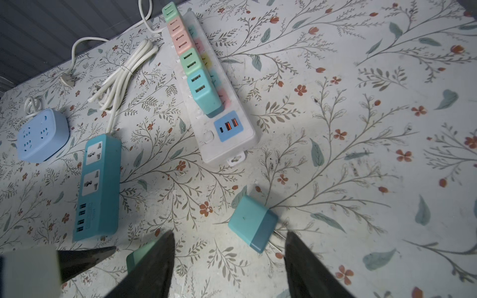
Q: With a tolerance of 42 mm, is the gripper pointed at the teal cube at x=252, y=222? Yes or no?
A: No
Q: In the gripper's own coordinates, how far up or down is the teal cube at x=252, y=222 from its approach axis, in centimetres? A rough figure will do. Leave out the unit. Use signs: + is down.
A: 6
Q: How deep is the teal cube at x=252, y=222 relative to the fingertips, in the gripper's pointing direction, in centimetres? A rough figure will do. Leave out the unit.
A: 6
